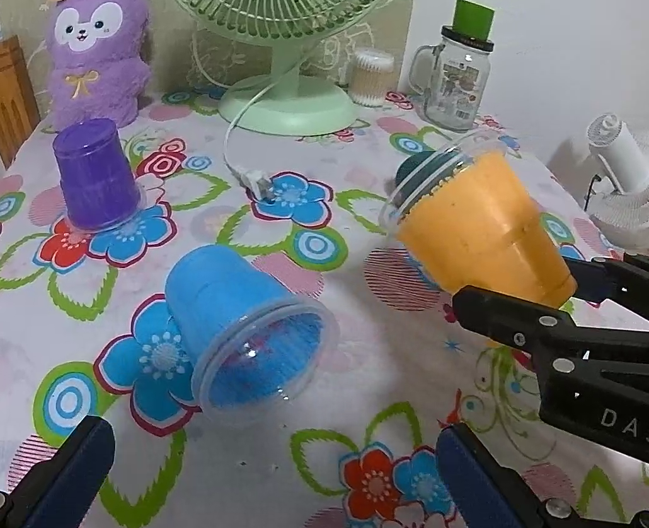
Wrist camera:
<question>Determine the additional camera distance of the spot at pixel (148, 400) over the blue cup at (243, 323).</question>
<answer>1.5 inches</answer>
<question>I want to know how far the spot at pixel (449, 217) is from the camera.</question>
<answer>6.0 inches</answer>
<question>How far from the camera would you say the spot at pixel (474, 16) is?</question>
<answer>15.6 inches</answer>
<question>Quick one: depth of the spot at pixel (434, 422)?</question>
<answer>8.2 inches</answer>
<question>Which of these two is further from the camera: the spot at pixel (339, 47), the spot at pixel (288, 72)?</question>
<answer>The spot at pixel (339, 47)</answer>
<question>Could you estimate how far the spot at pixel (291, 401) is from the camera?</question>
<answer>8.1 inches</answer>
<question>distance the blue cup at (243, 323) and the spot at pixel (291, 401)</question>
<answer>3.0 inches</answer>
